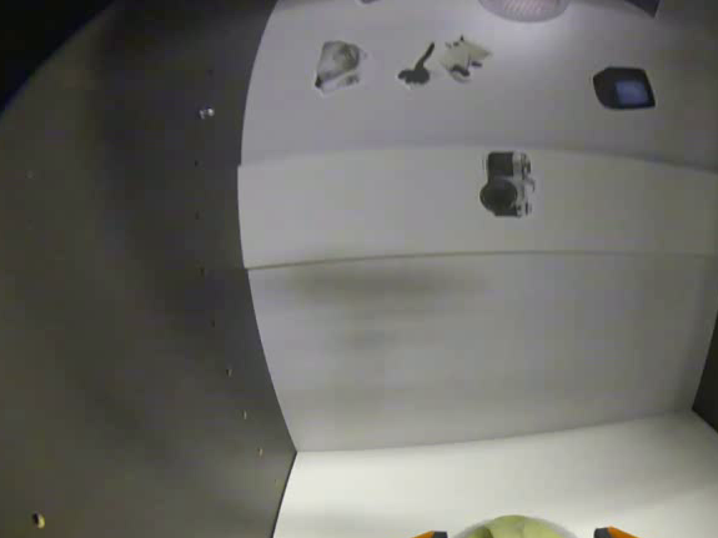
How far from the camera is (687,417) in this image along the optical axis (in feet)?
0.741

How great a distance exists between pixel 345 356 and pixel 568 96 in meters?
0.242

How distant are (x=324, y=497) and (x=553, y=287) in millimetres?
225

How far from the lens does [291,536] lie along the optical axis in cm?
20.0

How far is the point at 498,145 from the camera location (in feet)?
0.735

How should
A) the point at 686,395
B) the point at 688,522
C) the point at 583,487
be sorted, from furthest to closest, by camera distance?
the point at 686,395
the point at 583,487
the point at 688,522

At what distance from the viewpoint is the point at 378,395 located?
0.881 feet

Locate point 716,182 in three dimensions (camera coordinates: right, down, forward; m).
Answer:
(0.235, -0.087, 0.193)

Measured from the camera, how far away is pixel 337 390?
272mm

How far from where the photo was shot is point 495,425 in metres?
0.260

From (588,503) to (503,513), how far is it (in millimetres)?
56

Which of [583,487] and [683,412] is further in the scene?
[683,412]

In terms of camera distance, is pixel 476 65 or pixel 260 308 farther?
pixel 260 308

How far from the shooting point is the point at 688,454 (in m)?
0.184

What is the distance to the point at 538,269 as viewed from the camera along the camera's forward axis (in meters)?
0.230

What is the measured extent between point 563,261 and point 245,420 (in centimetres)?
22.8

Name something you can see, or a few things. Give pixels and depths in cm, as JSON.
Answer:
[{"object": "white cabinet floor", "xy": [500, 477], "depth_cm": 21.9}, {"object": "back panel", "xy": [488, 327], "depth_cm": 24.3}]

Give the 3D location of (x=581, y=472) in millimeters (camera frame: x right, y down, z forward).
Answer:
(141, 155, 203)
